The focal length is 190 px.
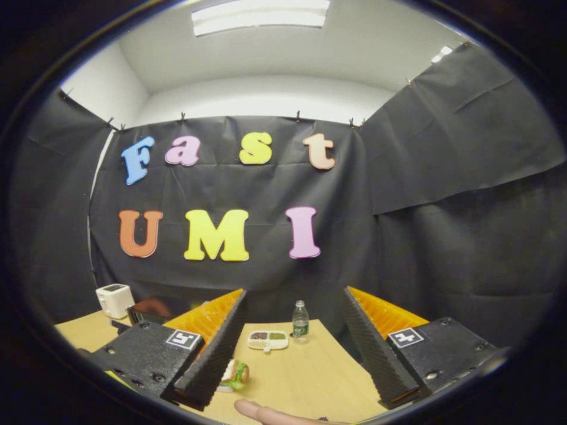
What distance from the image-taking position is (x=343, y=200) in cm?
112.7

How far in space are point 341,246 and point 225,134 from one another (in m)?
1.117

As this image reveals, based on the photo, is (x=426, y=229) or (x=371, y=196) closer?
(x=426, y=229)

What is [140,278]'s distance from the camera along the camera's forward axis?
76.6 cm

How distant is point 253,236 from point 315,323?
0.616 meters

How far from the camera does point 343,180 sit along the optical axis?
1.148 m

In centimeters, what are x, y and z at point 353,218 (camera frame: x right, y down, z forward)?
(42.1, 4.1, 109.2)

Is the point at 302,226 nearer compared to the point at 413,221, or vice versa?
the point at 413,221

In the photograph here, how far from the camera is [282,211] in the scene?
1074mm

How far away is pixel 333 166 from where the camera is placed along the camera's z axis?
3.846 feet

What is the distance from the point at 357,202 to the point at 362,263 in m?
0.422

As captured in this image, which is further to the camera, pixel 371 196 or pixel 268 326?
pixel 371 196

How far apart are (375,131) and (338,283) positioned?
3.708 ft

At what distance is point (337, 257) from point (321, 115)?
4.019ft

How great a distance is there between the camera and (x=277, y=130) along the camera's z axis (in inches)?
48.17

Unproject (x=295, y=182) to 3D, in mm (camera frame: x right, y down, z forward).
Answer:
(68, -204, 1114)

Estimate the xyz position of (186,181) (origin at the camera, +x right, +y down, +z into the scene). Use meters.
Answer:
(-0.585, -0.215, 1.036)

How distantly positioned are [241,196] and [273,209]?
0.663 feet

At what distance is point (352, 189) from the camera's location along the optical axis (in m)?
1.144

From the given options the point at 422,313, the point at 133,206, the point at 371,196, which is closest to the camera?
the point at 422,313

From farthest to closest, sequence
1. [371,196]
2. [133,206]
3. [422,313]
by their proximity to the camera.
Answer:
[371,196], [133,206], [422,313]

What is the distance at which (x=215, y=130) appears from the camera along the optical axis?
116.1 cm

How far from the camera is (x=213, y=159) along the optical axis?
111.2 centimetres
